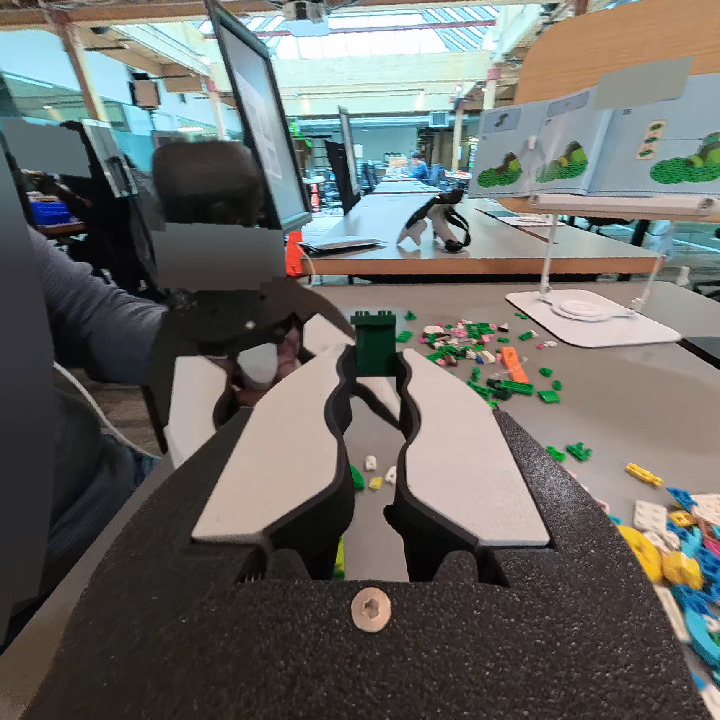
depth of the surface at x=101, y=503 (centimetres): 33.6
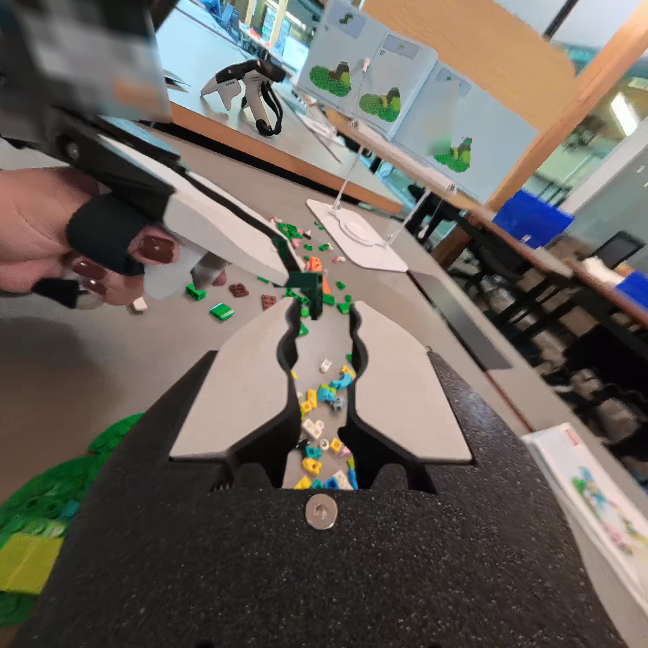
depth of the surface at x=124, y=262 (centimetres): 12.1
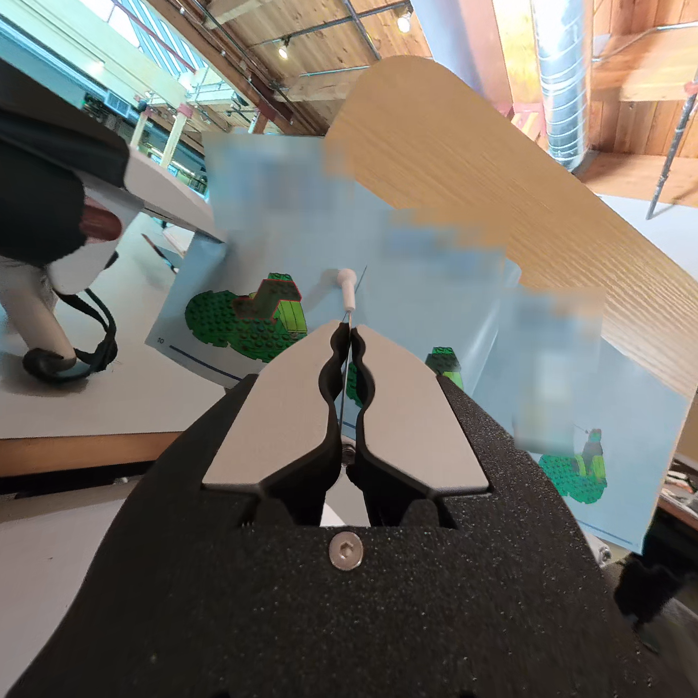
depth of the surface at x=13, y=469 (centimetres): 19.5
